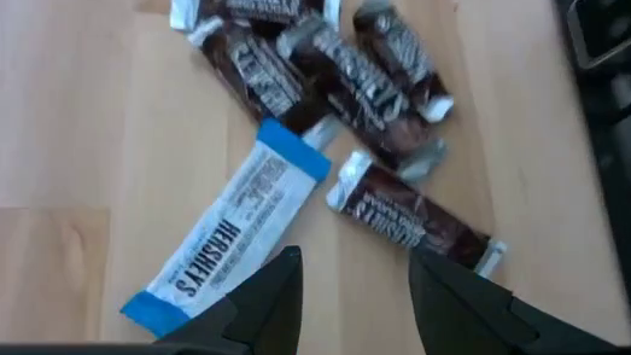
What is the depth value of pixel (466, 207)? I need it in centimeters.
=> 18.2
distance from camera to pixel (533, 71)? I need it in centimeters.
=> 21.4
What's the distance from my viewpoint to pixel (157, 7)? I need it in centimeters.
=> 18.5
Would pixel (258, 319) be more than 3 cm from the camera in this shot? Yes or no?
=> yes
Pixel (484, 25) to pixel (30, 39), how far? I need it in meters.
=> 0.222
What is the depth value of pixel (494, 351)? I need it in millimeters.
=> 62
